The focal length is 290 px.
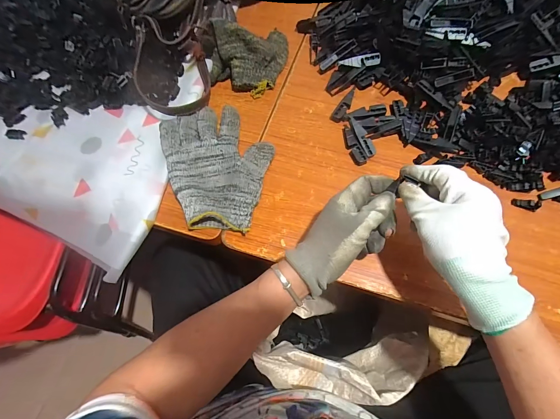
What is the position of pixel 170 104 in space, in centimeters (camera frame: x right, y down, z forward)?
(-17.0, -16.4, 47.0)

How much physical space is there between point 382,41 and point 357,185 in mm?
274

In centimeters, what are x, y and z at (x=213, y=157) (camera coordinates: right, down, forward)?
(-9.1, -7.1, 40.9)

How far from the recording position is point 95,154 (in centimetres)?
44.0

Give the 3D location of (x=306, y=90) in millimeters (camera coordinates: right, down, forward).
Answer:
(44, -189, 466)

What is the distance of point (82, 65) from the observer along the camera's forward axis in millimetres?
493

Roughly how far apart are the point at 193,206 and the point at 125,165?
129 millimetres

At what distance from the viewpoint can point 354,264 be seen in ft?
1.172

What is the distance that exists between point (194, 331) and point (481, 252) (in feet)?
0.901

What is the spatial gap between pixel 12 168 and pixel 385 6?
603mm

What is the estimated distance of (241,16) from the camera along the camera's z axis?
554mm

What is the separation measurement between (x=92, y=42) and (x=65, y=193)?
27.0cm

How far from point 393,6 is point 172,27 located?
0.354m

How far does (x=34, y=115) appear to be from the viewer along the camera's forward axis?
0.483 metres

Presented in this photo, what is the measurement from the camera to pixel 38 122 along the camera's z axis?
0.479 meters

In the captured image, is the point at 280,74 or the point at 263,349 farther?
the point at 280,74

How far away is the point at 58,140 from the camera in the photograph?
46.0 centimetres

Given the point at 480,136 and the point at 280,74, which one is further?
the point at 280,74

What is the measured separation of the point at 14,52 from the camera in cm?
52.0

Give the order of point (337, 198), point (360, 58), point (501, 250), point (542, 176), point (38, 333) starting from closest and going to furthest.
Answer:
1. point (501, 250)
2. point (337, 198)
3. point (542, 176)
4. point (360, 58)
5. point (38, 333)

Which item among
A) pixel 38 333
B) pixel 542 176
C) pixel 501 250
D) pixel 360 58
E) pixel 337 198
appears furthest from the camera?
pixel 38 333

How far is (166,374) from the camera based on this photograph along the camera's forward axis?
0.263 meters

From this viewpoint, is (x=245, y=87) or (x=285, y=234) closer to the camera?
(x=285, y=234)
